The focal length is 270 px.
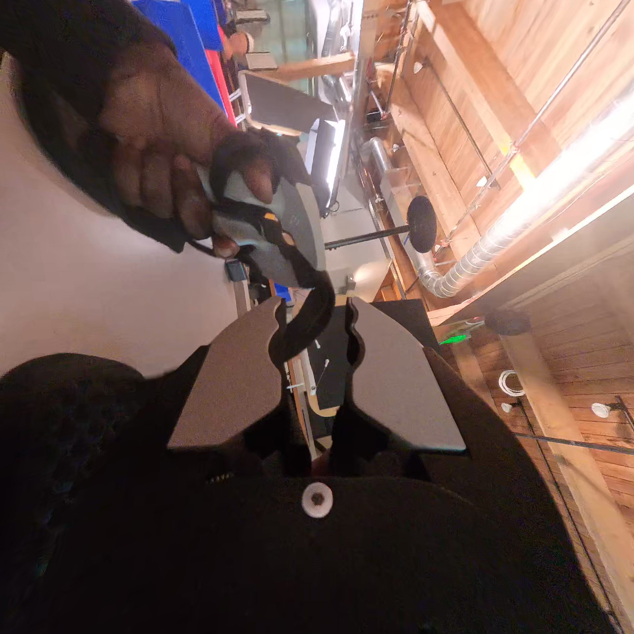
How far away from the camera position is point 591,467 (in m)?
2.678

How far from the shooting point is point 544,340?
2.990 meters

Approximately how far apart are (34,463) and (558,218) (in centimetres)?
335.4

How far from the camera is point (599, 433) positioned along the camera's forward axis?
2.602m

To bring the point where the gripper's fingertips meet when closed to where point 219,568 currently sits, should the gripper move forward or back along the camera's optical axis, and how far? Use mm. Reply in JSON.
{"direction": "back", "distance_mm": 103}

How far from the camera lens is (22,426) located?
0.142m

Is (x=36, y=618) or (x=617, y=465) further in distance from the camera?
(x=617, y=465)

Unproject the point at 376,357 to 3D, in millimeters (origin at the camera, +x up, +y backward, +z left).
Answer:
(-14, -90, -20)

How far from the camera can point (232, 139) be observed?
157 millimetres

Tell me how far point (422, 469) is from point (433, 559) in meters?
0.019

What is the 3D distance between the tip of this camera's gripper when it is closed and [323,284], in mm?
10

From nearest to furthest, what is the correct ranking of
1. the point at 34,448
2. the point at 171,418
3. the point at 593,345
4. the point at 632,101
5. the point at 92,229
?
the point at 171,418
the point at 34,448
the point at 92,229
the point at 632,101
the point at 593,345

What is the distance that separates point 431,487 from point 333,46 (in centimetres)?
704.4

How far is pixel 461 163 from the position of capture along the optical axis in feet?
12.020

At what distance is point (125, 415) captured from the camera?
212 millimetres

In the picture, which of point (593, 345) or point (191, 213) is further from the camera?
point (593, 345)

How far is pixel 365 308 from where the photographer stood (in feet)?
0.380

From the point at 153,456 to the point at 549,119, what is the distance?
3658mm

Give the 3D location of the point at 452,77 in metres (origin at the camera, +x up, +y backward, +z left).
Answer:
(3.108, -3.451, -1.763)

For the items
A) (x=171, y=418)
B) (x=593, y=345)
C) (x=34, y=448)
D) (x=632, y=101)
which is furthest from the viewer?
(x=593, y=345)

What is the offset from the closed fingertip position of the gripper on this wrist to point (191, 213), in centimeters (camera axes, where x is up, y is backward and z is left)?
(5.4, -1.6, 7.6)

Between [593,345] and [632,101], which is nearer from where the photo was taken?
[632,101]

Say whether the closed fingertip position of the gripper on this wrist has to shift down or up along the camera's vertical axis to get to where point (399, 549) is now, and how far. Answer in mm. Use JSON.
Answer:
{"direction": "down", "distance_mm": 47}

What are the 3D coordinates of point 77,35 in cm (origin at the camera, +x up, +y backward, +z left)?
(15.3, -14.4, 13.0)

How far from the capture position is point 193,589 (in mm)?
40

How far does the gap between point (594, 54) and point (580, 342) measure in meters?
2.353

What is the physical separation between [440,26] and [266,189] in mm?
4466
